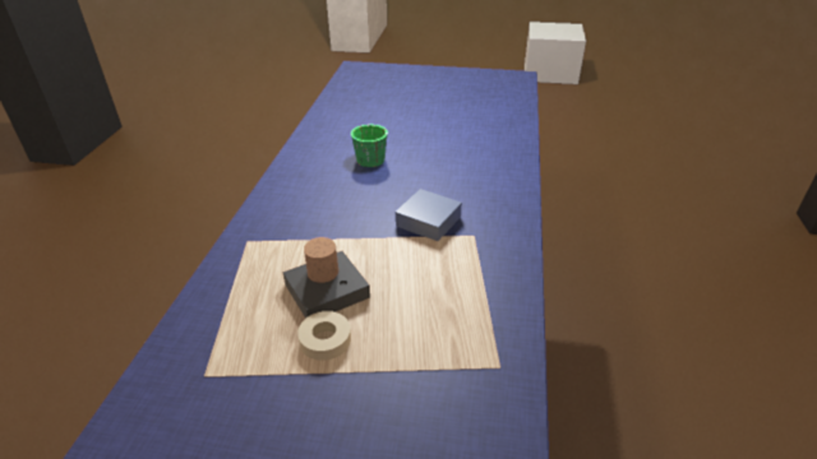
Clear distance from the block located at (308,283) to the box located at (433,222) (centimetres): 12.1
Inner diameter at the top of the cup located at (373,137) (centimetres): 6.4
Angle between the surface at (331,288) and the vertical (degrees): 89
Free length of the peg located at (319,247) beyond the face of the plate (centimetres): 4.6
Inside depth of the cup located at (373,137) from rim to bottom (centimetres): 5.4
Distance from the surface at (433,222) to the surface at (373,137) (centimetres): 30.4
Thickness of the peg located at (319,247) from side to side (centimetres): 4.5
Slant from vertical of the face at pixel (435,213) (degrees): 90
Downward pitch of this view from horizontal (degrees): 37
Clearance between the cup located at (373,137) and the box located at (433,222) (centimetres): 14.8
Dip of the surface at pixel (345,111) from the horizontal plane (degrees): 0
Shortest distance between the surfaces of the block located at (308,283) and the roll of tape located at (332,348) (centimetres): 0.6
